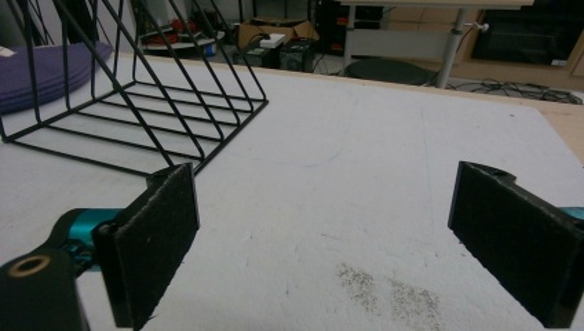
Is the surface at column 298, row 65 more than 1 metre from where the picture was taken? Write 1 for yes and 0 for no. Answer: 1
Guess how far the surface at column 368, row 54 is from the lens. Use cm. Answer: roughly 176.5 centimetres
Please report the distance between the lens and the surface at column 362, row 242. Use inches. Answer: roughly 7.1 inches
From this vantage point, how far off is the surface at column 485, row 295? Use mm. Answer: roughly 151 millimetres
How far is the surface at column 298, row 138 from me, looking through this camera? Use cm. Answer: roughly 27.8 centimetres
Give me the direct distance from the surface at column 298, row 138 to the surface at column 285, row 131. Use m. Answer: roughly 0.018 metres
